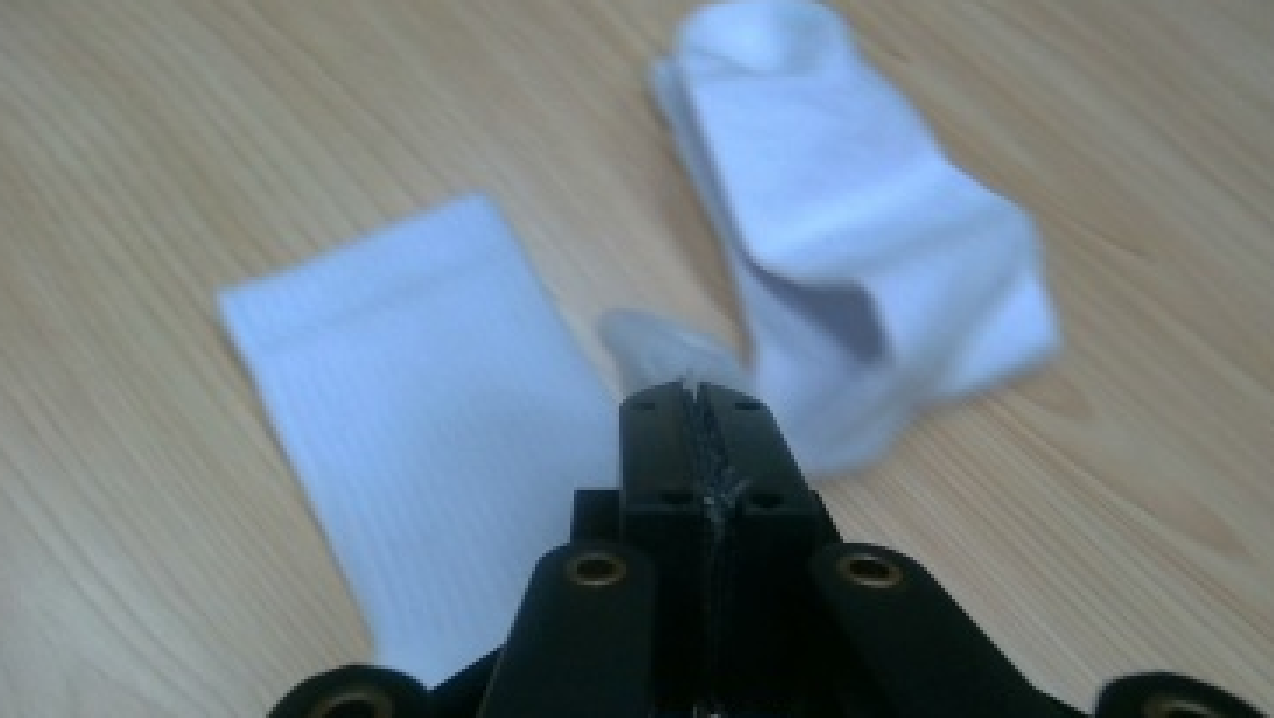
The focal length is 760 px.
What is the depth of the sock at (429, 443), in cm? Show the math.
Actual size ≈ 7.0 cm
Opposite edges: (310, 497), (591, 372)
Size in the image = √((591 − 310)² + (497 − 372)²) = 308 px
Distance from the camera = focal length × actual size / size in the image = 760 × 7.0 / 308 = 17.3 cm
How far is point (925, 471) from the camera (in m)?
0.191
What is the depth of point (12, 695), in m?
0.144
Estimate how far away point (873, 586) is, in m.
0.069
